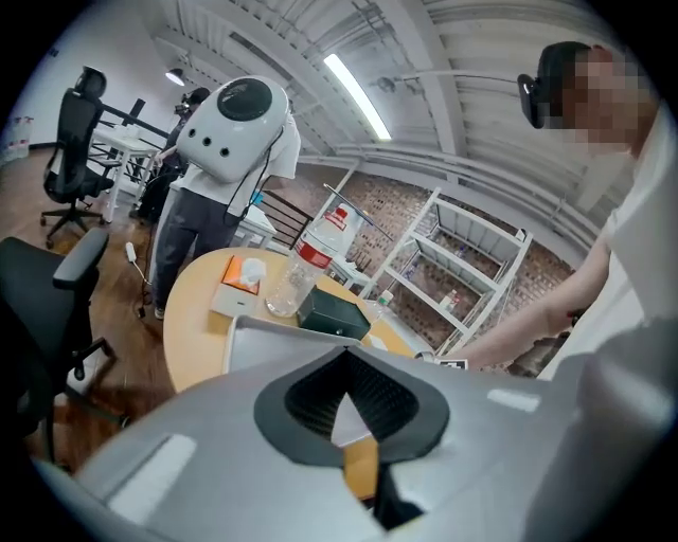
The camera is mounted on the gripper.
> How far is the surface at (485, 273) from where the picture was taken?
[a] 1.45 m
[b] 2.53 m
[c] 0.84 m
[d] 0.48 m
[a] 1.45 m
> Using depth, how far is the surface at (415, 163) from the surface at (429, 150)?
[a] 0.20 m
[b] 0.38 m
[b] 0.38 m
> Could you check which is nearer to the camera, the surface at (304, 267) or the surface at (415, 163)?
[a] the surface at (415, 163)
[b] the surface at (304, 267)
[b] the surface at (304, 267)
> Tell me: the surface at (429, 150) or the surface at (350, 187), which is nearer the camera?
[a] the surface at (429, 150)
[b] the surface at (350, 187)
[a] the surface at (429, 150)
> depth from camera for the surface at (206, 333)
[a] 1.02 m
[b] 0.23 m
[c] 0.49 m
[d] 0.11 m
[b] 0.23 m
> Tell me how far into the scene the surface at (343, 331) sits, measured from the camera.
[a] 0.51 m
[b] 0.82 m
[a] 0.51 m
